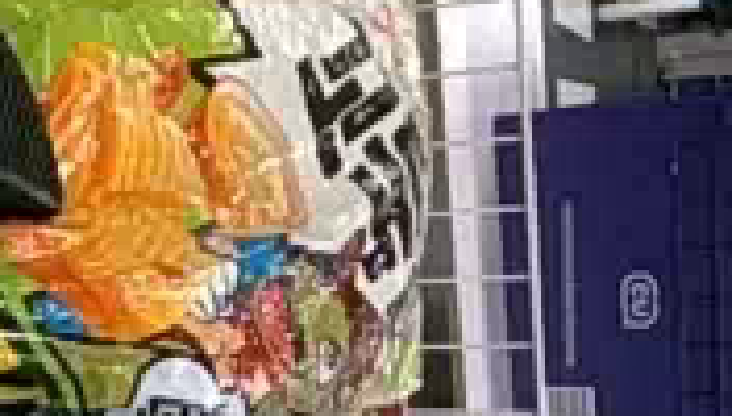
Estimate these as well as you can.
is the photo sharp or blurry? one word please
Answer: blurry
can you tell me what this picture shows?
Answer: a shiny, colorful plastic package with orange and green artwork and bold black lettering sits next to a white wire grid, with a dark blue panel behind it.
For this image, determine the depth of pixel 721,322. Answer in centimeters.
Answer: 110.8 centimeters, roughly.
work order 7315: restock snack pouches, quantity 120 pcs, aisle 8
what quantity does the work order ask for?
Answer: 120 pcs
What's the as-the-crow-flies distance from pixel 634,293 to the spot at 110,205? Answer in centimeters.
Answer: Best guess: 104.1 centimeters.
At what distance from the camera does pixel 201,10 appear? Answer in centimeters.
Answer: The camera is 23.8 centimeters from pixel 201,10.
What's the camera's distance to the spot at 110,205? Answer in centimeters.
Answer: Around 20.3 centimeters.
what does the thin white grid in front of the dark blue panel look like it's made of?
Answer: metal wire
